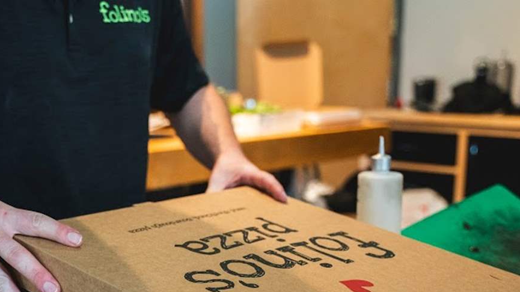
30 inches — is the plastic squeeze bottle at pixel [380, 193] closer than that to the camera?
No.

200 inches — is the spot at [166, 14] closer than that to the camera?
Yes.

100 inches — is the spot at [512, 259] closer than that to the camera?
Yes.

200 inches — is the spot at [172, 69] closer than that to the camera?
Yes.

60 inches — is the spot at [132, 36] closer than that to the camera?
No.

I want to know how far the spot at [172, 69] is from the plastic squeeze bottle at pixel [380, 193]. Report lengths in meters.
0.655 meters.

